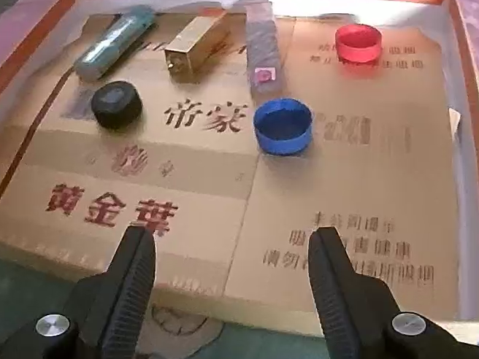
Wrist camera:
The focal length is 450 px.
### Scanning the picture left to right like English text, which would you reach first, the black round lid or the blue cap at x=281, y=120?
The black round lid

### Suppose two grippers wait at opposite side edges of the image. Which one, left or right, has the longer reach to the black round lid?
Right

